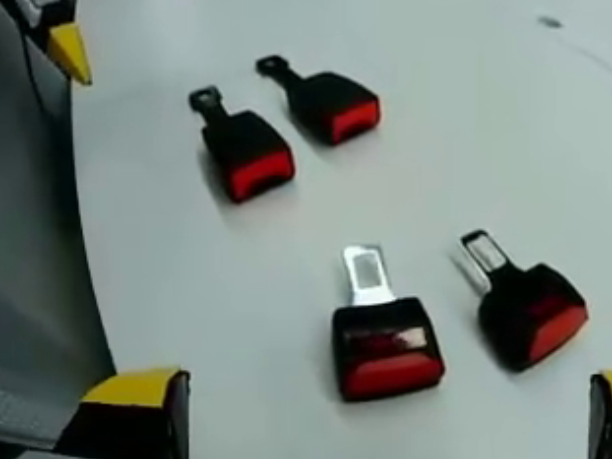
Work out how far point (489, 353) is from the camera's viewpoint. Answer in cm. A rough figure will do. About 21 cm.
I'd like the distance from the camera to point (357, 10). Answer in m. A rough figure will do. About 0.49 m.
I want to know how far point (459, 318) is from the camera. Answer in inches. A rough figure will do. About 9 in.
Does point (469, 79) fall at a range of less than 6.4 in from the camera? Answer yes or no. No.
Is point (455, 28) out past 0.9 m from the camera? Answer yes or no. No.
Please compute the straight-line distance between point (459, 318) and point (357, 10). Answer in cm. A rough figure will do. About 43 cm.
